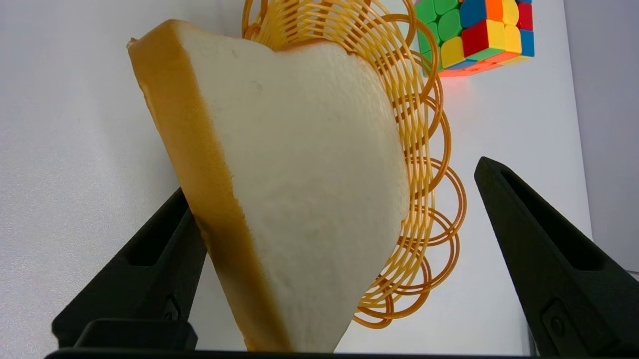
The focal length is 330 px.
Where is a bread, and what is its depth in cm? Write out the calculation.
Position in the image: (276, 125)
Edge pixels: (242, 39), (354, 312)
Size in the image = √((354 - 242)² + (312 - 39)²) = 295 px
Real size ≈ 10.5 cm
Distance = focal length · real size / size in the image = 330 · 10.5 / 295 = 11.7 cm
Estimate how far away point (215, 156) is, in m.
0.090
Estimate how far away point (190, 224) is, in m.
0.091
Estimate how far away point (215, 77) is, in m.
0.091
